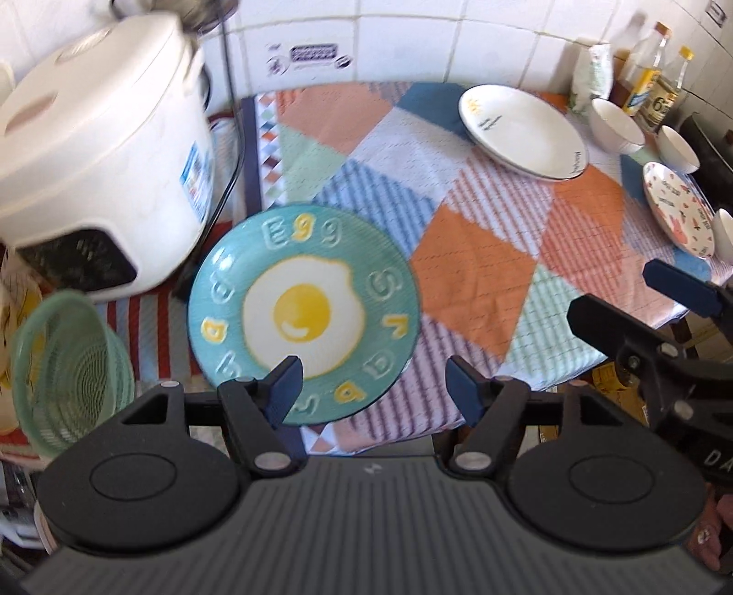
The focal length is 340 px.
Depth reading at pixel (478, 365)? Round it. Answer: About 0.31 metres from the camera.
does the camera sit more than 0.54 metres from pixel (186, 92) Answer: no
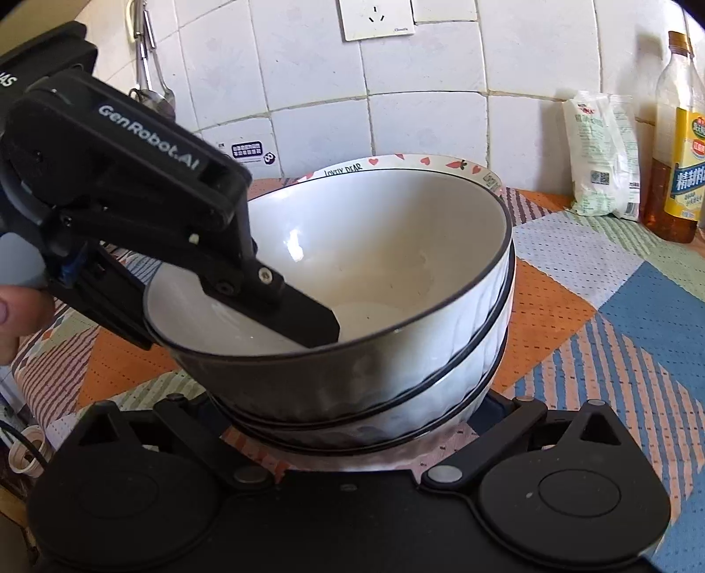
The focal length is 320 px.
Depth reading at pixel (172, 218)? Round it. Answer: About 0.08 metres from the camera.
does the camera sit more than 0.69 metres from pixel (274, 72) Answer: no
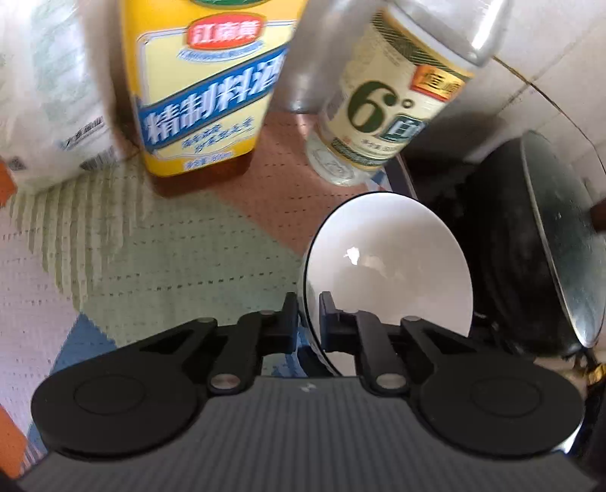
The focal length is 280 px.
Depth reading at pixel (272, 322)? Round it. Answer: About 0.10 metres from the camera.
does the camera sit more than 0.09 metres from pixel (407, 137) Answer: yes
